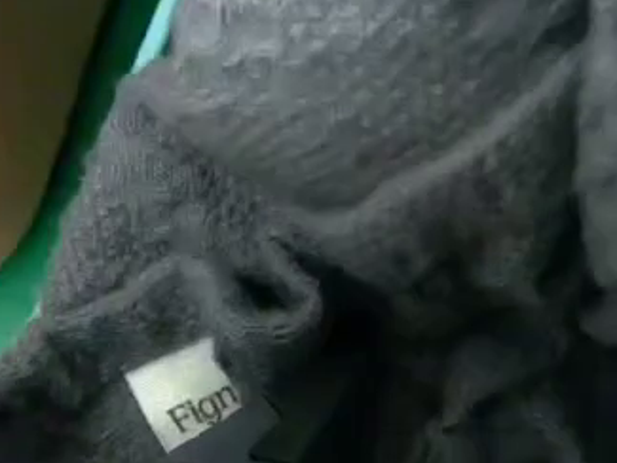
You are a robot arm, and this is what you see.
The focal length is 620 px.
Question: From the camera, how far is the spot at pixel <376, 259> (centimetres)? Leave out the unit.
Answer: 7.4

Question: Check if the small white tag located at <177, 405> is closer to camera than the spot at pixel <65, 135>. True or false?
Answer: True.

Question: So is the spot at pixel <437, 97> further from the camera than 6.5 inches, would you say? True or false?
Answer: False.

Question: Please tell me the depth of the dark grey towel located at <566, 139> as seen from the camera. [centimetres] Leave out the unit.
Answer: 6.7

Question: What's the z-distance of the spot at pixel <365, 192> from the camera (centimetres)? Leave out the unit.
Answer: 7.5

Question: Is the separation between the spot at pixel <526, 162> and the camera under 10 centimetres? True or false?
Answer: True.

